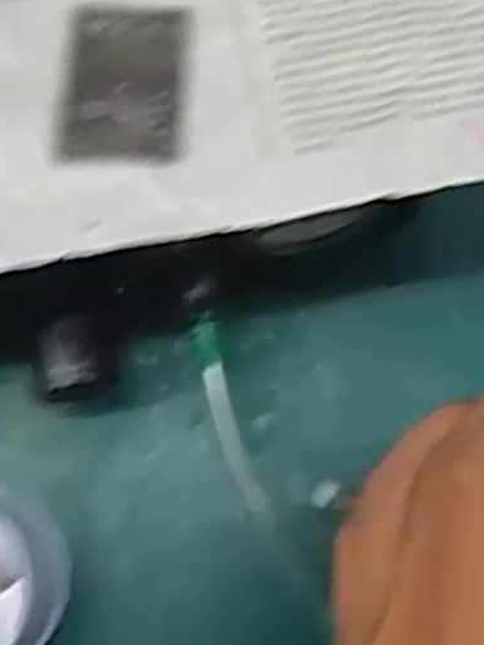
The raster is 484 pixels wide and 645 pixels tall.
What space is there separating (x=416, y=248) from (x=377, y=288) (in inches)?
0.79

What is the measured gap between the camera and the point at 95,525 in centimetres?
33.8

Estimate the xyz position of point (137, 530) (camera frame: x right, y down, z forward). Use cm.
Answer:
(-3.3, 6.6, 33.8)

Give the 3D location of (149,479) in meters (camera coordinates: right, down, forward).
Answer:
(-0.030, 0.051, 0.340)

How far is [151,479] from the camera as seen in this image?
34.0 cm

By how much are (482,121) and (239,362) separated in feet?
0.41

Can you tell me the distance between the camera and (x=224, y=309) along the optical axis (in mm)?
341

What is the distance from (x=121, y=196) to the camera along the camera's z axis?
25.9 centimetres

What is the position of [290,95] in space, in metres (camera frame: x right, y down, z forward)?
(0.013, -0.063, 0.268)

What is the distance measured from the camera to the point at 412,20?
271mm

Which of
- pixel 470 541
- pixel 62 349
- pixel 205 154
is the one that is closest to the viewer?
pixel 470 541

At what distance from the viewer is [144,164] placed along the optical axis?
0.26 m

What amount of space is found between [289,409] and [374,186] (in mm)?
108

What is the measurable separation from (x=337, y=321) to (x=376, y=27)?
11.0 centimetres

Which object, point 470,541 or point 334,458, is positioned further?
point 334,458

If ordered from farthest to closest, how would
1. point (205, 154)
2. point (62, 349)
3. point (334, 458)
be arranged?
point (334, 458) → point (62, 349) → point (205, 154)

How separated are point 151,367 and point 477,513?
0.15 m

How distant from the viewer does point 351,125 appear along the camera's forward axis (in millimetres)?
264

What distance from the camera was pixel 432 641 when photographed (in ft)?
0.76

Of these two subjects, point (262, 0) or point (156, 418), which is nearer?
point (262, 0)

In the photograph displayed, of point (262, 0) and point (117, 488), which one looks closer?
point (262, 0)

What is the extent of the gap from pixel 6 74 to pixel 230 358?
0.12 metres

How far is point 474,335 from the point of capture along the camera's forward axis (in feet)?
1.13
